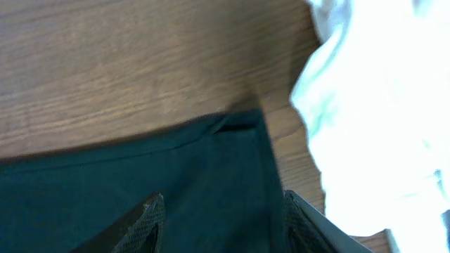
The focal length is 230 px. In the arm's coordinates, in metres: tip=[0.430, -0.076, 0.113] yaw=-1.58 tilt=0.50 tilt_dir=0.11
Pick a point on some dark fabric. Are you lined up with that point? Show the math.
Dark fabric: pixel (205, 162)
Spot straight below the gripper: (231, 170)
Gap right in the picture ≈ -0.025 m
Gap up in the picture ≈ 0.008 m
Picture right, in the arm's axes = (cos(yaw), sin(yaw)) = (cos(-1.58), sin(-1.58)) = (-0.009, -1.000)
Picture up, in the arm's axes = (-sin(yaw), cos(yaw)) = (1.000, -0.009)
Move = gap right × picture right + gap up × picture up = -0.025 × (-0.009, -1.000) + 0.008 × (1.000, -0.009) = (0.008, 0.025) m
Goal = tip + move = (0.430, -0.076) + (0.008, 0.025) = (0.438, -0.051) m
Length of the move = √(0.008² + 0.025²) = 0.026 m
Lined up (within 0.02 m)? 0.026 ≥ 0.02, so no
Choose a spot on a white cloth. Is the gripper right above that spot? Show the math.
White cloth: pixel (370, 94)
Spot straight below the gripper: (231, 170)
Gap right in the picture ≈ 0.109 m
Gap up in the picture ≈ 0.066 m
Picture right, in the arm's axes = (cos(yaw), sin(yaw)) = (cos(-1.58), sin(-1.58)) = (-0.009, -1.000)
Picture up, in the arm's axes = (-sin(yaw), cos(yaw)) = (1.000, -0.009)
Move = gap right × picture right + gap up × picture up = 0.109 × (-0.009, -1.000) + 0.066 × (1.000, -0.009) = (0.065, -0.110) m
Goal = tip + move = (0.430, -0.076) + (0.065, -0.110) = (0.495, -0.186) m
Length of the move = √(0.065² + (-0.110)²) = 0.128 m
Lined up (within 0.02 m)? 0.128 ≥ 0.02, so no
